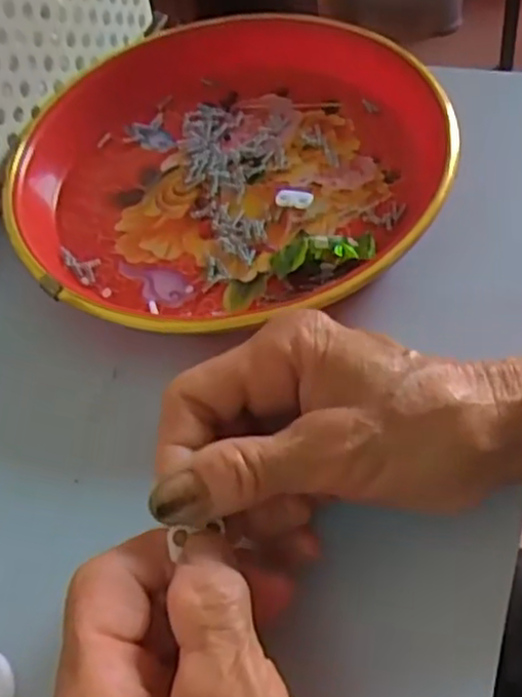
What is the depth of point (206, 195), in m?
0.35
